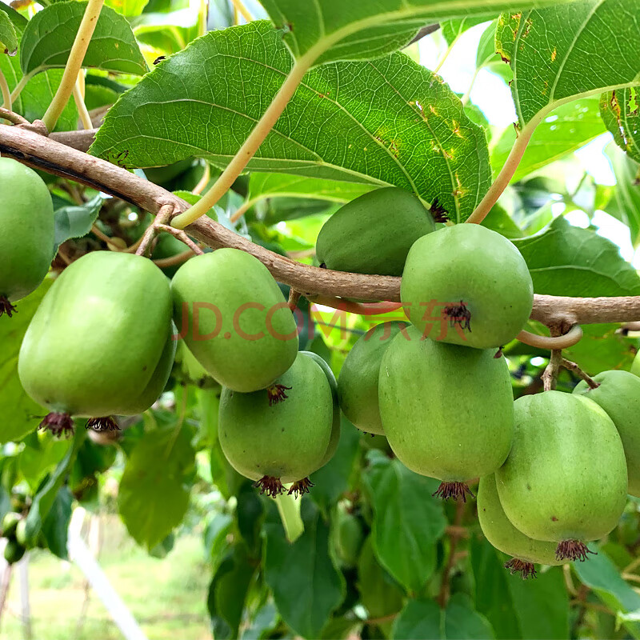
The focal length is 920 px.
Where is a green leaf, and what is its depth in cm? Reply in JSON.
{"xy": [328, 105], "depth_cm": 19.3}
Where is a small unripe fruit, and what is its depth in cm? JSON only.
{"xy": [564, 471], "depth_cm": 17.1}
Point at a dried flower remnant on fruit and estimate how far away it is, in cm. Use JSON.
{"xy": [453, 491], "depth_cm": 17.8}
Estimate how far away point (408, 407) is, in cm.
17.2
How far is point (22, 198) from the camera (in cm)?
15.8
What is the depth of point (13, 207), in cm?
15.6
